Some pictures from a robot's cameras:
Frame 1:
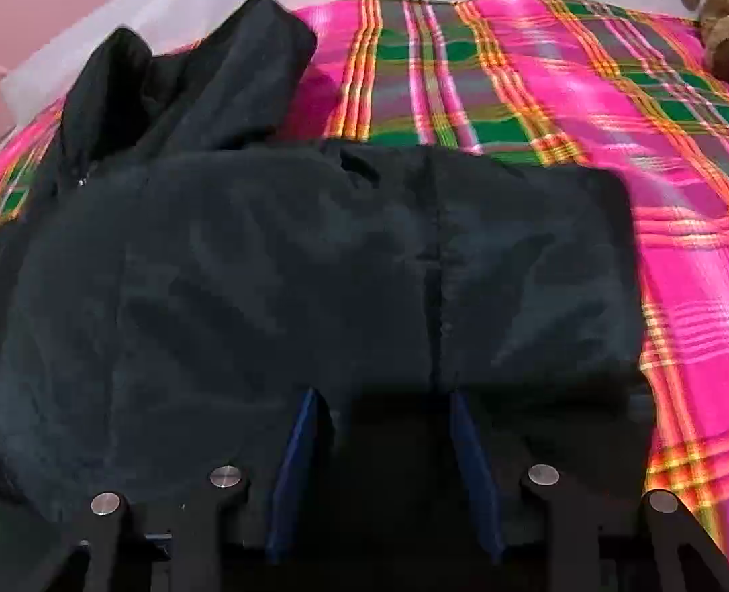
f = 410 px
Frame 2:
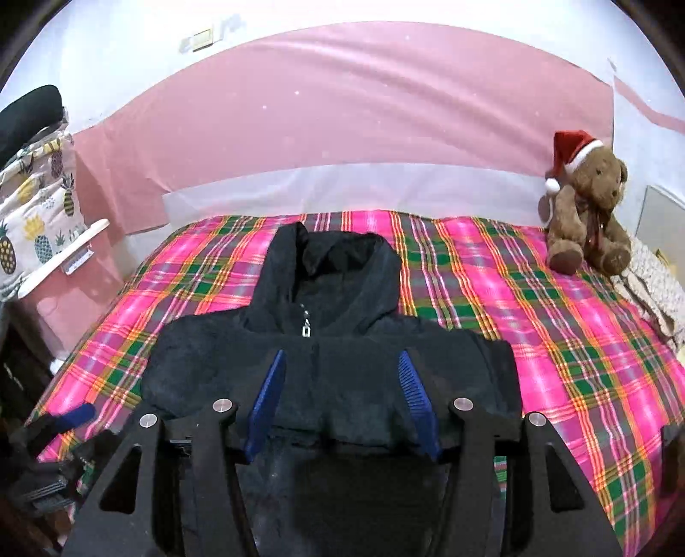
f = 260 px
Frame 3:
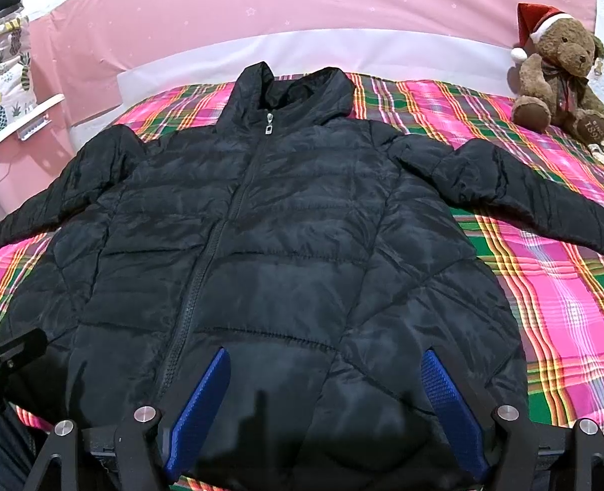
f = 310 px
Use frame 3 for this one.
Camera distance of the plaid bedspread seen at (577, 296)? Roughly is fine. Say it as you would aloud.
Twenty-four centimetres.
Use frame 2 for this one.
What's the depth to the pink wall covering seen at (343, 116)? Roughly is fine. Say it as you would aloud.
Sixty-three centimetres.
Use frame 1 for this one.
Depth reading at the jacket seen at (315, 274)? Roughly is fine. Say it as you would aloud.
Thirteen centimetres.
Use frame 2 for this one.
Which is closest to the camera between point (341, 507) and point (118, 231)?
Point (341, 507).
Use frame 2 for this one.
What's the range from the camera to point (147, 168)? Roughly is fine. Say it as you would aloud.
Seventy-six centimetres.
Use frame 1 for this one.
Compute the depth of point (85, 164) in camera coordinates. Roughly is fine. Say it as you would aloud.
Twenty-six centimetres.
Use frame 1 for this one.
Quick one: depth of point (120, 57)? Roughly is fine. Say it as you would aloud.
Twenty-nine centimetres.
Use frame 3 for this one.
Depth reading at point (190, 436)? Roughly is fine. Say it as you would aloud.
Seven centimetres.
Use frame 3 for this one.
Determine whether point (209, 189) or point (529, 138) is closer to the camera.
Point (209, 189).
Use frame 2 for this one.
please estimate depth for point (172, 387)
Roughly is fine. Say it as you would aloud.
Twenty-nine centimetres.
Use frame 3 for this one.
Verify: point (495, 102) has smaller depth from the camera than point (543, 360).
No.
